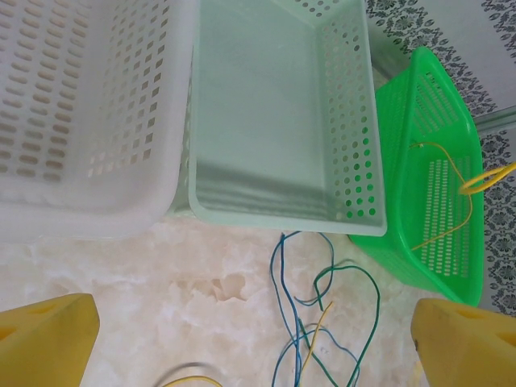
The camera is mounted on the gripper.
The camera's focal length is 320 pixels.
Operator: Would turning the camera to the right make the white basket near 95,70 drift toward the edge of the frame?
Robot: yes
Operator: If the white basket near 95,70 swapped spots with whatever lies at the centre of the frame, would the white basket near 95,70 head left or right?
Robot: right
